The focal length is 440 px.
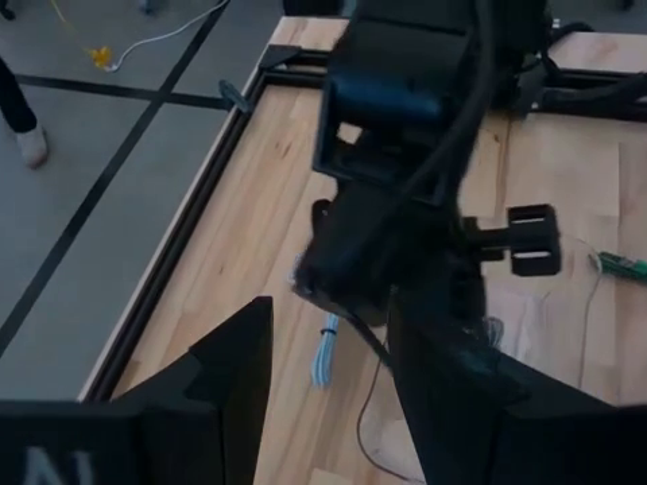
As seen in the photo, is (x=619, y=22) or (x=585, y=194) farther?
(x=619, y=22)

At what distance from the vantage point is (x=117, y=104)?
2.142m

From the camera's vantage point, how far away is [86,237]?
1713 millimetres

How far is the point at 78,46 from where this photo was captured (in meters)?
2.459

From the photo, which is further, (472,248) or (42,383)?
(42,383)

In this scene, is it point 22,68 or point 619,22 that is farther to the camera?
point 22,68

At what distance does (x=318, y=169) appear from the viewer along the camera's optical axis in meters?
0.255

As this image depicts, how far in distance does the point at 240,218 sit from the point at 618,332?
469 millimetres

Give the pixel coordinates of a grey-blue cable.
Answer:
[326,352]

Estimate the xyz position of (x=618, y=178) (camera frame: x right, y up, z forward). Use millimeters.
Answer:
(378, 82, 581)

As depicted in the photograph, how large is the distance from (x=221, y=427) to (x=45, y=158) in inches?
93.46

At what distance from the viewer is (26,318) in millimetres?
1551

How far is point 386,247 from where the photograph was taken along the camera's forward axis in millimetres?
244

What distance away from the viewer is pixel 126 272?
1604 mm

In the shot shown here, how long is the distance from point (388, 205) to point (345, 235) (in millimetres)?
30

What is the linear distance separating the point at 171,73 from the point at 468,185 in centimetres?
207.9

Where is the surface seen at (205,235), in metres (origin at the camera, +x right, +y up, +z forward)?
(-0.165, 0.010, 0.602)

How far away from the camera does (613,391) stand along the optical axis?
0.452m
